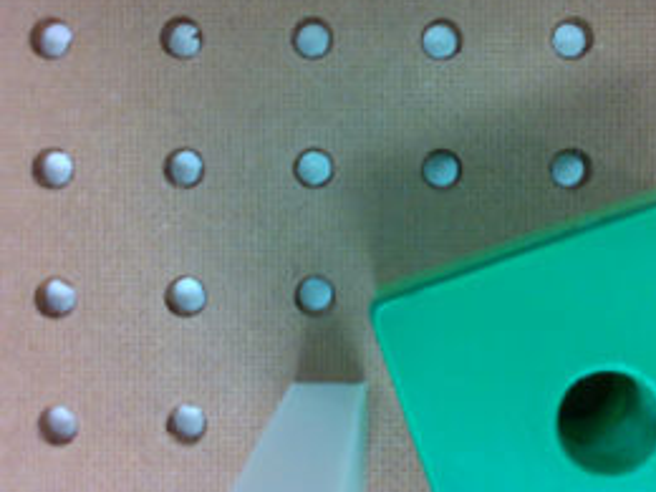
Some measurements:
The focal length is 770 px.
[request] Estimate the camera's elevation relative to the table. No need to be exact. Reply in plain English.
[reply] It's 6 inches up.
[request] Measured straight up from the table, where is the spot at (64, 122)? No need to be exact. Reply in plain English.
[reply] Its height is 0 inches.
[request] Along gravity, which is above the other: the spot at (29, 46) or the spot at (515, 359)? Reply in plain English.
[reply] The spot at (515, 359) is higher.
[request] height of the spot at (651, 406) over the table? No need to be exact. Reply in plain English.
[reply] It's 1 inch up.
